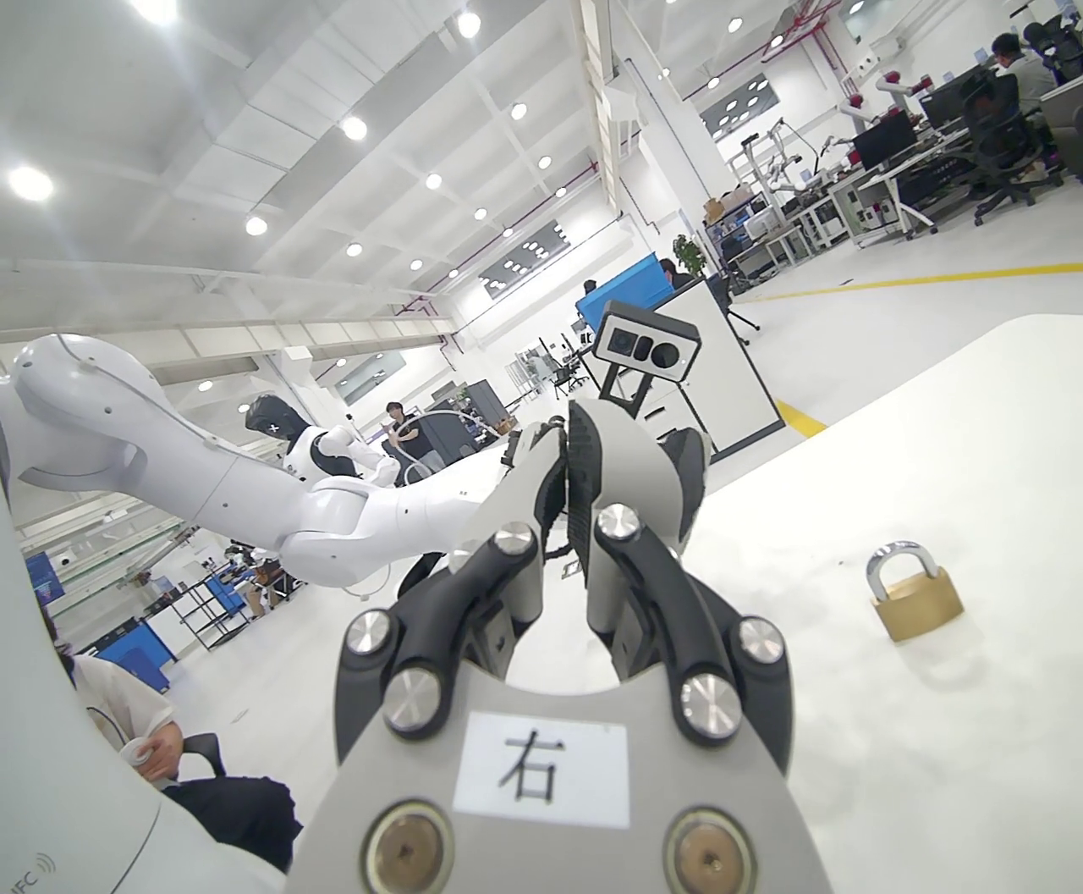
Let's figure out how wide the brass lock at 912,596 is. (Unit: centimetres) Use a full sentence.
Measured across, the brass lock at 912,596 comes to 4.5 centimetres.

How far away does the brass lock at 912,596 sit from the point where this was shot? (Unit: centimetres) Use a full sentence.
Measured from the camera, the brass lock at 912,596 is 22.1 centimetres away.

